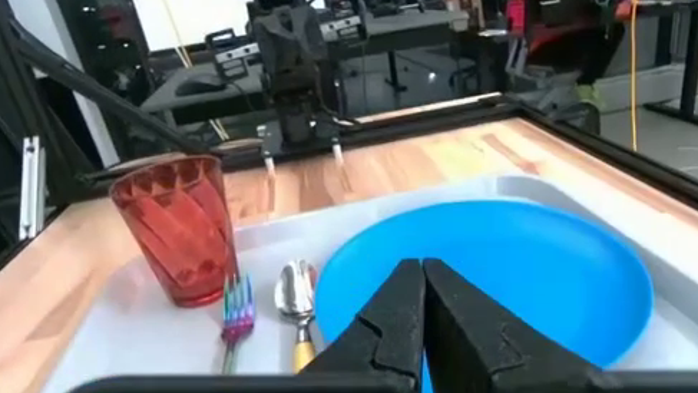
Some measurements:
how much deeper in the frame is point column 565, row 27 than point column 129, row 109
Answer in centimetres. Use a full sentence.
The distance from the camera to point column 565, row 27 exceeds that to point column 129, row 109 by 145.6 cm.

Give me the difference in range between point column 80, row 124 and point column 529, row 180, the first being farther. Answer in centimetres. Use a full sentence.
Subtracting the depth of point column 529, row 180 from that of point column 80, row 124 gives 288.6 cm.

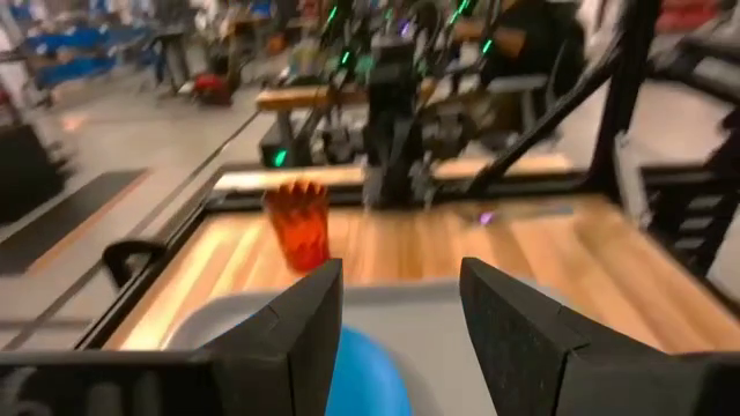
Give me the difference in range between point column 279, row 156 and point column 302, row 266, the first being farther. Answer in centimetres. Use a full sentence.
Subtracting the depth of point column 302, row 266 from that of point column 279, row 156 gives 173.4 cm.

